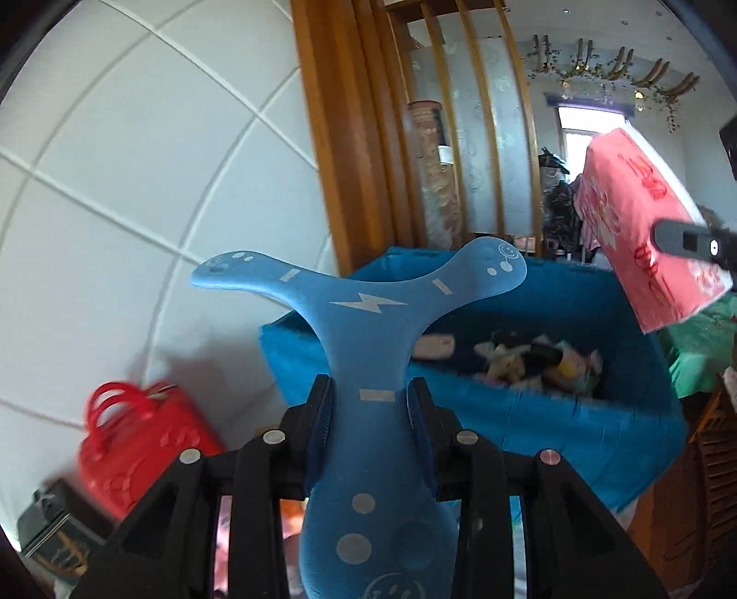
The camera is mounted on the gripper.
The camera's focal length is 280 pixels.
Question: So how far away from us is the spot at pixel column 487, row 142 in this picture in cm? Roughly is fine. Leave out the unit.
Answer: 121

Question: If you stretched a string from the spot at pixel column 521, row 187 straight to the spot at pixel column 520, row 291, how long would it be in cm? Roughly is fine. Leave out the unit.
Answer: 108

Question: How far from the camera would you say the spot at pixel column 169, row 391 is in cm? Roughly is fine. Leave out the unit.
Answer: 41

Question: What's the depth to the spot at pixel column 521, row 187 in cm? Roughly is fine. Leave out the unit.
Answer: 125

Question: which one closer to camera, the spot at pixel column 419, row 107 or the spot at pixel column 355, row 228?
Answer: spot at pixel column 355, row 228

Question: Is the camera more than 38 centimeters away from the spot at pixel column 284, row 81?
Answer: Yes.

Question: Between the spot at pixel column 419, row 107 and the spot at pixel column 169, row 391, how far is it in cm? Roughly is fine. Leave out the unit.
Answer: 140

Question: What's the distance from my viewpoint to the spot at pixel column 520, row 291 in cm? Roughly is fine. Leave out the unit.
Answer: 53

